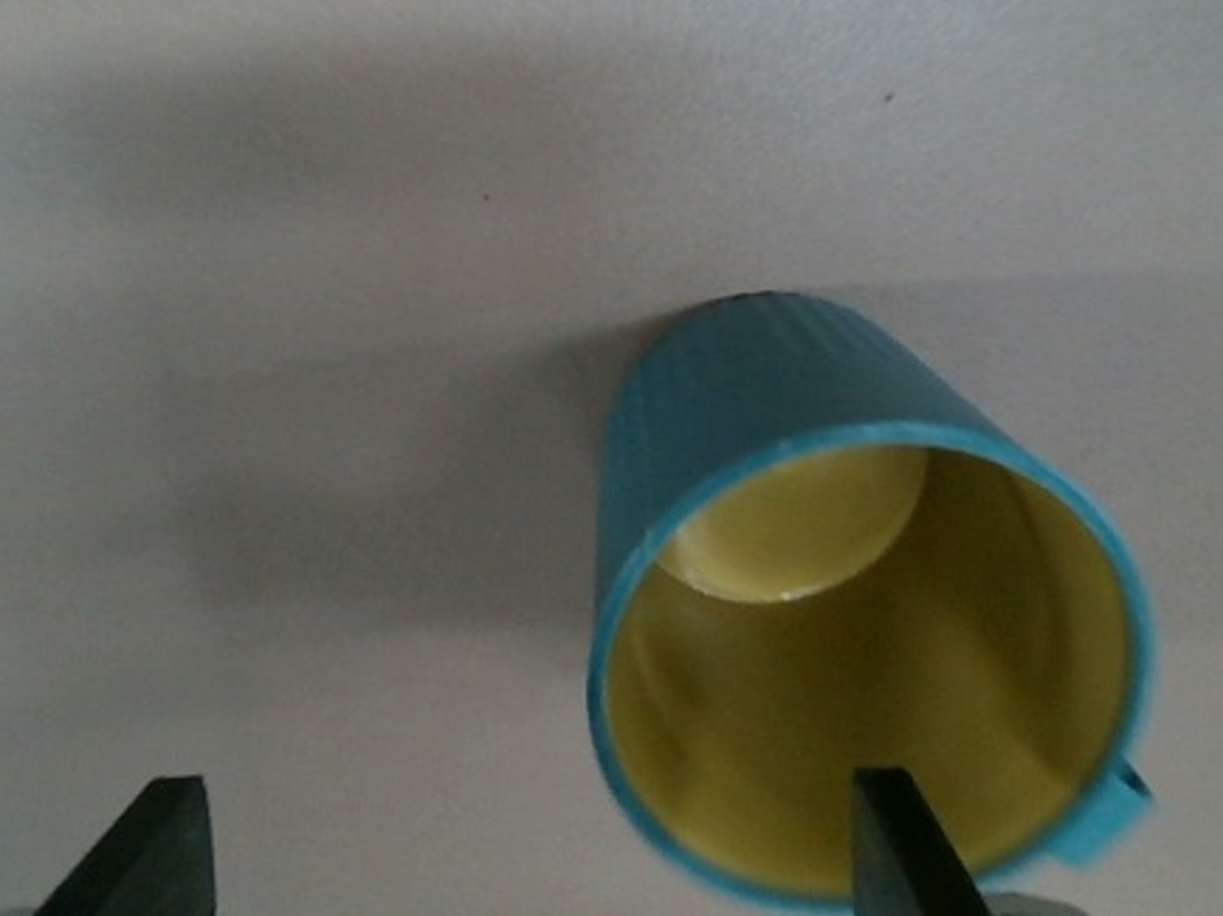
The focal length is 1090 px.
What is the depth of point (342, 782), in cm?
28.1
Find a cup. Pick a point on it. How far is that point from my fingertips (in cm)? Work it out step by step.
Where the fingertips would meet: pixel (532, 790), depth: about 16.4 cm
Cup: pixel (852, 579), depth: about 25.5 cm
Forward = object depth - fingertip depth = 25.5 - 16.4 = 9.1 cm
Right of the fingertips: about 6.9 cm
Down from the fingertips: about -1.6 cm
Total distance = sqrt(forward^2 + right^2 + down^2) = sqrt(9.1^2 + 6.9^2 + (-1.6)^2) = 11.5 cm
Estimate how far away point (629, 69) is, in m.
0.227
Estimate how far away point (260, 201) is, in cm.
23.5
